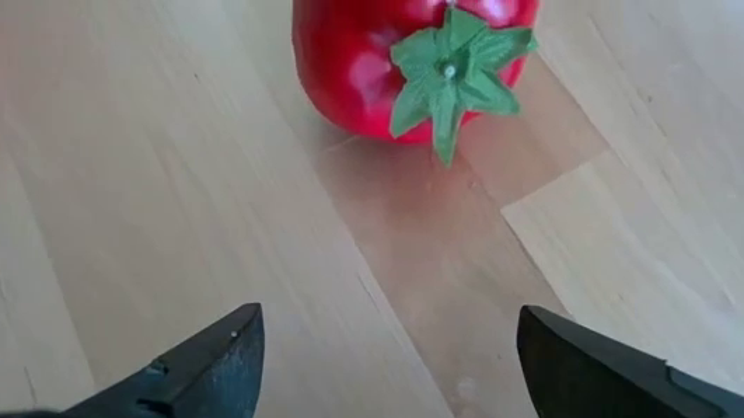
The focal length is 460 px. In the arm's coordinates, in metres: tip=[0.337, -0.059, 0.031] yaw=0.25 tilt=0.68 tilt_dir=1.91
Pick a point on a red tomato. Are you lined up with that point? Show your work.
Red tomato: at (346, 30)
Spot straight below the gripper: (396, 348)
Offset right in the picture ≈ -0.011 m
Offset up in the picture ≈ 0.069 m
Picture right, in the arm's axes = (cos(yaw), sin(yaw)) = (cos(0.25), sin(0.25)) = (0.969, 0.247)
Picture up, in the arm's axes = (-sin(yaw), cos(yaw)) = (-0.247, 0.969)
Move = offset right × picture right + offset up × picture up = -0.011 × (0.969, 0.247) + 0.069 × (-0.247, 0.969) = (-0.028, 0.064) m
Goal = tip + move = (0.337, -0.059) + (-0.028, 0.064) = (0.309, 0.005) m
Distance to move = √((-0.028)² + 0.064²) = 0.070 m
Lined up (within 0.02 m)? 0.070 ≥ 0.02, so no
